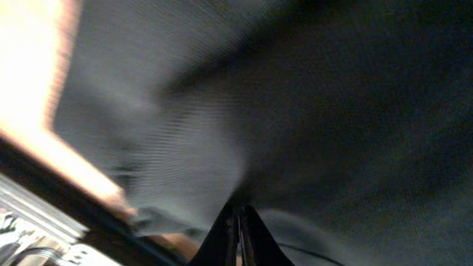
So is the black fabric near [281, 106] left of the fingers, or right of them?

Right.

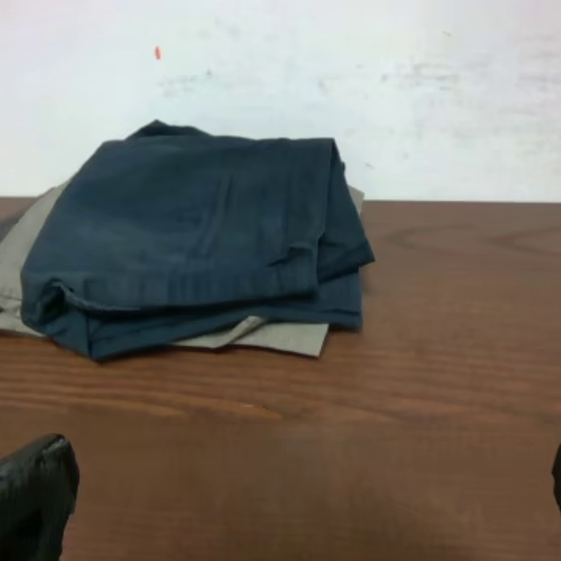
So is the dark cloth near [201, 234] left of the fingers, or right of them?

Left.

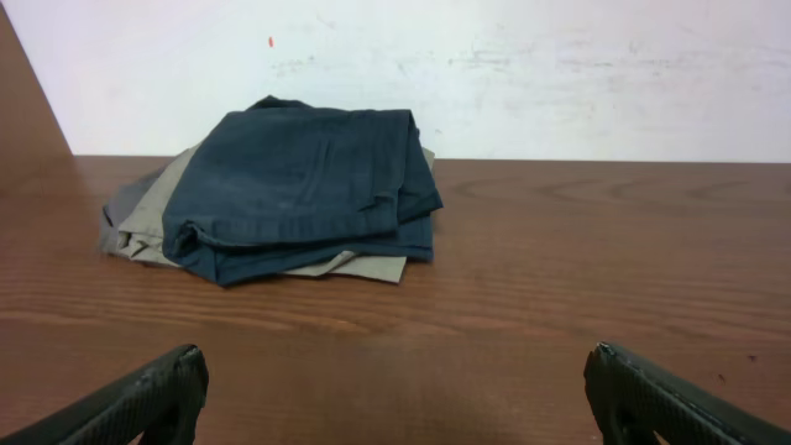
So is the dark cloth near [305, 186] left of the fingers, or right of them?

Left.

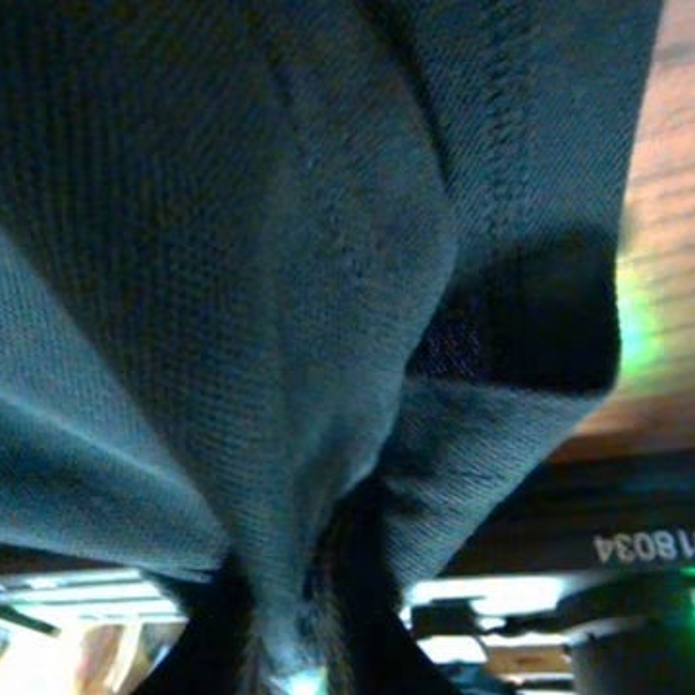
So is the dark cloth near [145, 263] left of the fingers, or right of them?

Left.

